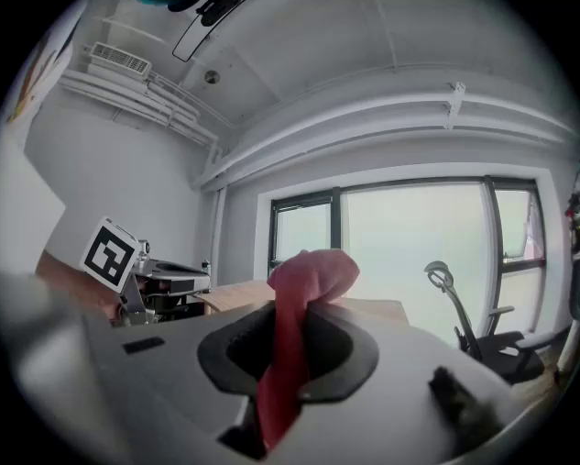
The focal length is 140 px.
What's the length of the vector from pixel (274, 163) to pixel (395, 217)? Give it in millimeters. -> I get 1382 mm.
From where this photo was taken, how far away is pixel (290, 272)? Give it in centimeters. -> 10 cm from the camera.
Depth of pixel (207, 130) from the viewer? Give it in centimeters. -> 170 cm or so.
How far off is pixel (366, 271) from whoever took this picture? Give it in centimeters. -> Somewhere near 124 cm.
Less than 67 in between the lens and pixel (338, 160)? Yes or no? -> Yes
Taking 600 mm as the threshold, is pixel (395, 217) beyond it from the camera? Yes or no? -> Yes
